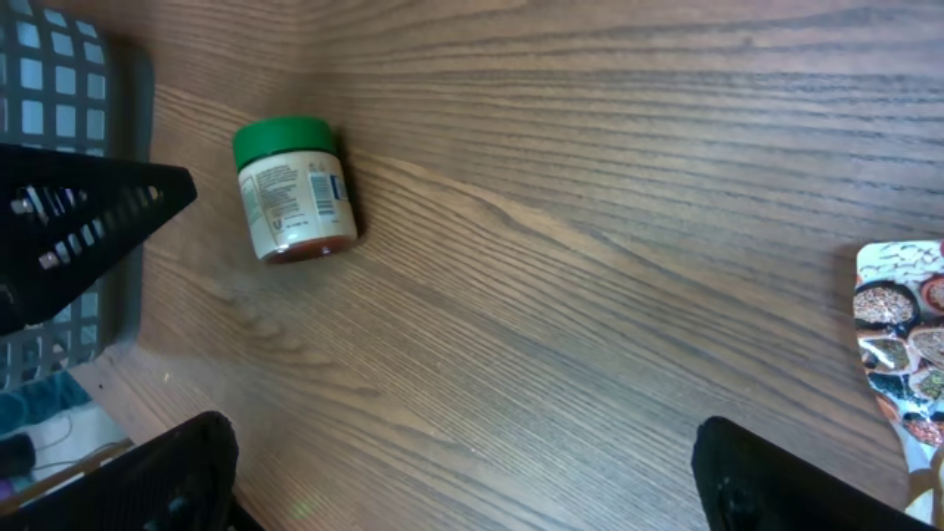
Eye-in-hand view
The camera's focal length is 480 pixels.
Question: Lateral shift needed to align the end effector with the green-lidded jar?
Options: right: 10 centimeters | left: 10 centimeters
Answer: left: 10 centimeters

Question: What lateral offset separates the green lid from the gripper's fingertips?
Options: left: 11 centimeters | right: 11 centimeters
Answer: left: 11 centimeters

Question: After going 30 centimeters forward, am I still short of the green-lidded jar?
Options: Yes | No
Answer: No

